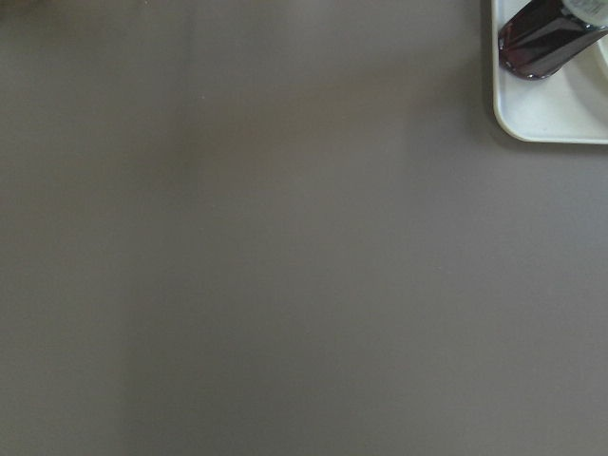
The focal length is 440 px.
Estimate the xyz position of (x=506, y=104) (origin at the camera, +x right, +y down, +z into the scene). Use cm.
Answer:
(19.0, -11.9, 41.6)

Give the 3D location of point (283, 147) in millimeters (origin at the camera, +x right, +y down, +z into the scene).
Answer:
(-19, -77, 408)

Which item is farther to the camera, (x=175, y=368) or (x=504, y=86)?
(x=504, y=86)

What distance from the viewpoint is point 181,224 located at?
1.311ft

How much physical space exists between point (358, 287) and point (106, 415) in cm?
24.7

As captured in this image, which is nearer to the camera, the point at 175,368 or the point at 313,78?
the point at 175,368

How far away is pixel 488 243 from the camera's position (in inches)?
15.94

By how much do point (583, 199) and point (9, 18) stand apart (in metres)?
0.563

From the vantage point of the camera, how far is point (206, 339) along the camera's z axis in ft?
1.286

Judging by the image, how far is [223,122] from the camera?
40.8cm

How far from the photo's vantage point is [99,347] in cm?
38.8

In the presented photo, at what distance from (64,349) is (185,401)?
0.116 meters

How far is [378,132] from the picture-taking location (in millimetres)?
411

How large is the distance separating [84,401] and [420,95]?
40.9cm

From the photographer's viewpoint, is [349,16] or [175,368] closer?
[175,368]

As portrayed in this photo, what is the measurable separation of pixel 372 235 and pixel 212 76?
0.687ft

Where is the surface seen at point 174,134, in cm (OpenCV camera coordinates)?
(-12.0, -8.8, 40.6)

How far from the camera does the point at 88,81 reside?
1.338 ft

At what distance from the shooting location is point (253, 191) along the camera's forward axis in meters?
0.404

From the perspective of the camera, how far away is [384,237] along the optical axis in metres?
0.403

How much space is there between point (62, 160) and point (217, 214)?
149 millimetres
